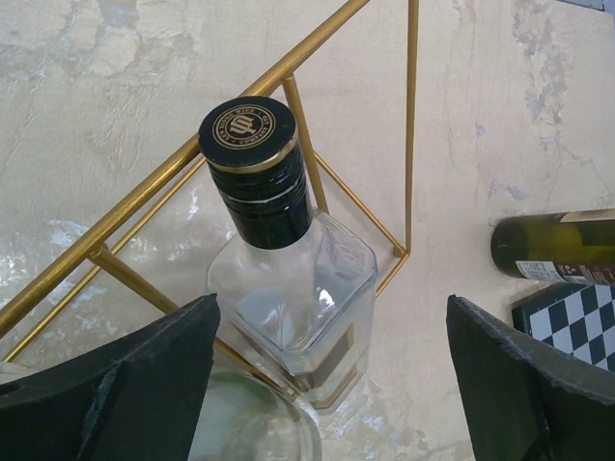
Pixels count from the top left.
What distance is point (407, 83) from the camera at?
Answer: 427mm
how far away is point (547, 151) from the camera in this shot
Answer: 521mm
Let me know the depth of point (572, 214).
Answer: 393mm
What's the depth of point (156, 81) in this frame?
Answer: 330mm
